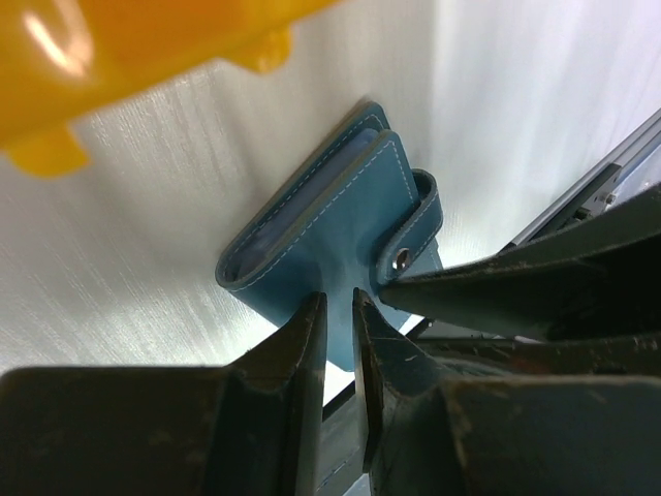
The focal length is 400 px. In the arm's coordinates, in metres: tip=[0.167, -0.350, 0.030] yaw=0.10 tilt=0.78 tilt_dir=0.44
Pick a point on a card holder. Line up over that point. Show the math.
Card holder: pixel (354, 221)
Going straight down, the gripper lands at: (329, 294)
Error right in the image ≈ 0.011 m
Error up in the image ≈ 0.028 m
Image right, in the arm's axes = (cos(yaw), sin(yaw)) = (cos(0.10), sin(0.10)) = (0.995, 0.100)
Image up, in the arm's axes = (-sin(yaw), cos(yaw)) = (-0.100, 0.995)
Move = error right × image right + error up × image up = 0.011 × (0.995, 0.100) + 0.028 × (-0.100, 0.995) = (0.008, 0.029) m
Goal = tip + move = (0.167, -0.350) + (0.008, 0.029) = (0.175, -0.321) m
Distance to move = √(0.008² + 0.029²) = 0.030 m
Lined up already (within 0.02 m)? 0.030 ≥ 0.02, so no
